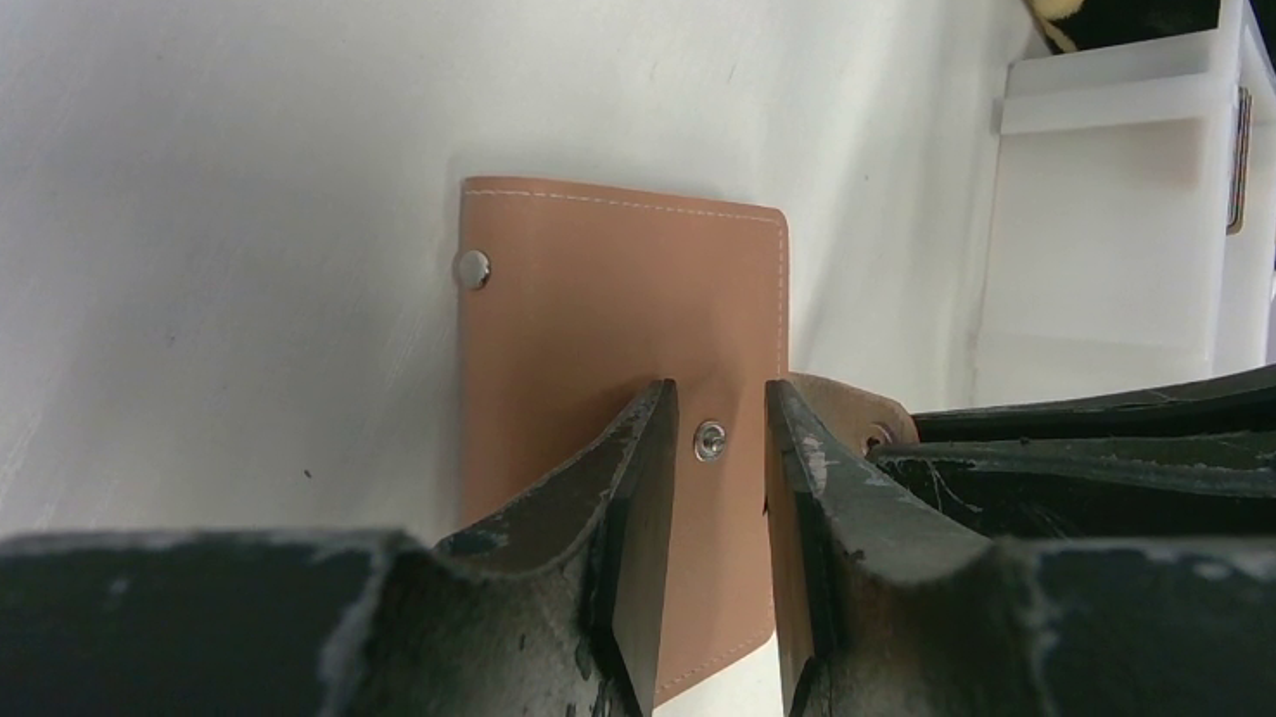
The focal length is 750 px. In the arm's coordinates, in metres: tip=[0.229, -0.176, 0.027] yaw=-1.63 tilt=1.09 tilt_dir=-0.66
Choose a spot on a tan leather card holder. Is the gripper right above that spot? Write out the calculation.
Tan leather card holder: pixel (630, 294)
Where the gripper would land: (685, 392)
Error right in the image ≈ -0.013 m
Error up in the image ≈ 0.021 m
Image right, in the arm's axes = (cos(yaw), sin(yaw)) = (cos(-1.63), sin(-1.63)) = (-0.059, -0.998)
Image up, in the arm's axes = (-sin(yaw), cos(yaw)) = (0.998, -0.059)
Move = error right × image right + error up × image up = -0.013 × (-0.059, -0.998) + 0.021 × (0.998, -0.059) = (0.022, 0.012) m
New position = tip + move = (0.229, -0.176) + (0.022, 0.012) = (0.251, -0.164) m
Distance to move = √(0.022² + 0.012²) = 0.025 m
Lined up (within 0.02 m)? 0.025 ≥ 0.02, so no
